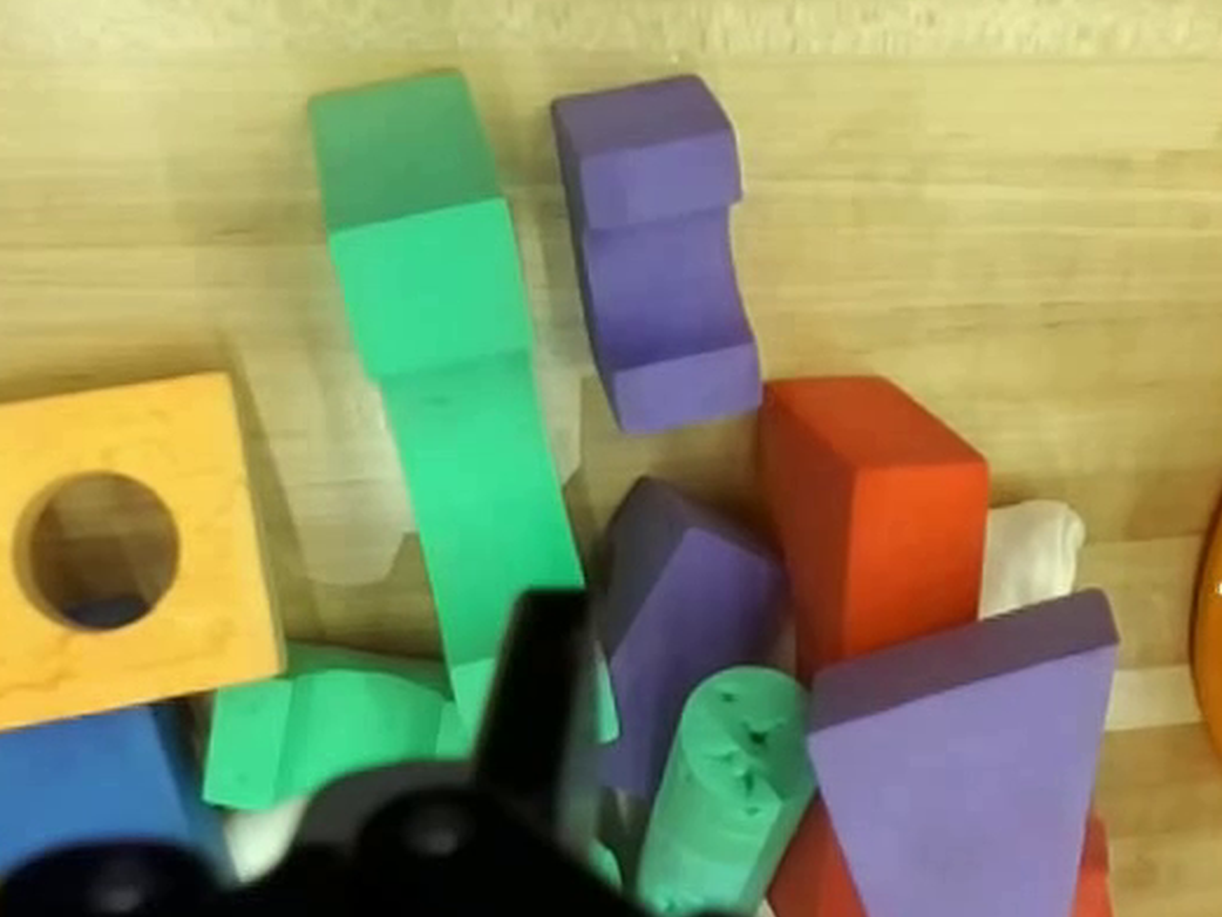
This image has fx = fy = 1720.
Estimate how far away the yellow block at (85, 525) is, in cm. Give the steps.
Actual size ≈ 7.4 cm
Edge pixels: (61, 397), (120, 705)
Size in the image = sqrt((120 - 61)^2 + (705 - 397)^2) = 314 px
Distance from the camera = focal length * actual size / size in the image = 1720 * 7.4 / 314 = 40.5 cm
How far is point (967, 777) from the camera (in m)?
0.394
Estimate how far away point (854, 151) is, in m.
0.446
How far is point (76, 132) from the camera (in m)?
0.391
